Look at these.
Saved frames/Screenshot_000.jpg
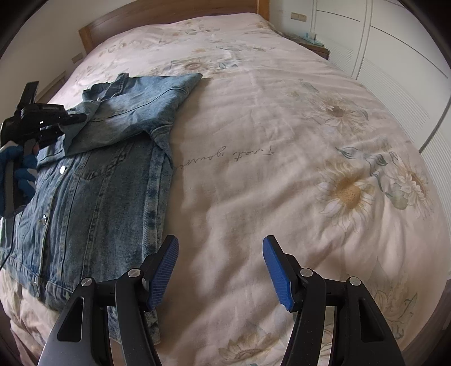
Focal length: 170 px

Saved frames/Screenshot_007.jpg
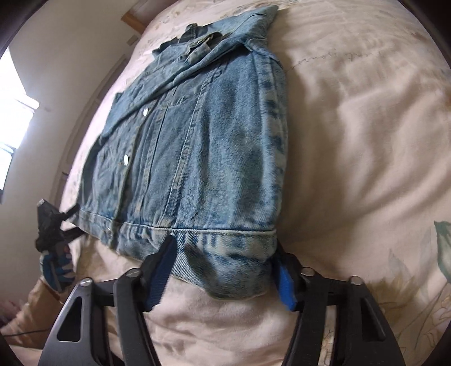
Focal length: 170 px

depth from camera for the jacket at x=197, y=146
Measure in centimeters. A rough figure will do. The depth is 15 cm.
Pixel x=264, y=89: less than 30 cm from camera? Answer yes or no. yes
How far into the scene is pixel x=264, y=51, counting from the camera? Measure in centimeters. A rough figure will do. I'd say 14 cm.
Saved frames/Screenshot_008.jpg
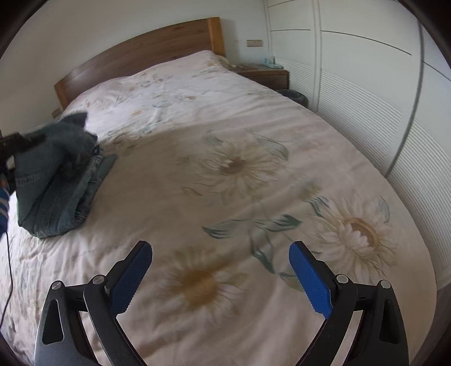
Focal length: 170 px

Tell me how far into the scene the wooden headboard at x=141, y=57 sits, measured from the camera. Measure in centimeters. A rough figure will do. The camera is 111 cm from the wooden headboard at x=141, y=57.
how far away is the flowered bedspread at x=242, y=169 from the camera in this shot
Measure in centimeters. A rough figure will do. Depth: 26 cm.
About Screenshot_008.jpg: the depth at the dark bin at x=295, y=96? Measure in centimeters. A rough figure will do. Roughly 119 cm.
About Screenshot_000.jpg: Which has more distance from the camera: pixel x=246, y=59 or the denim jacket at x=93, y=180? I think pixel x=246, y=59.
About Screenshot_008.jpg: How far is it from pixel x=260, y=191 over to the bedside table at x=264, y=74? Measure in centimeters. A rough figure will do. approx 144 cm
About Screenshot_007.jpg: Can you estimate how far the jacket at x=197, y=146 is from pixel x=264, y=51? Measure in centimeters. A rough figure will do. 13 cm or so.
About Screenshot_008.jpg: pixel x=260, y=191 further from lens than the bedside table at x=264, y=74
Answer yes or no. no
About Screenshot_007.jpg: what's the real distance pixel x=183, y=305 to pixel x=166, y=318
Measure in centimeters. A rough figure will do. Estimated: 3 cm.
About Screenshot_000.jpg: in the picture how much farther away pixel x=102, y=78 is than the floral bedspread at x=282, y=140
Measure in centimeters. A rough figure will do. By about 26 cm.
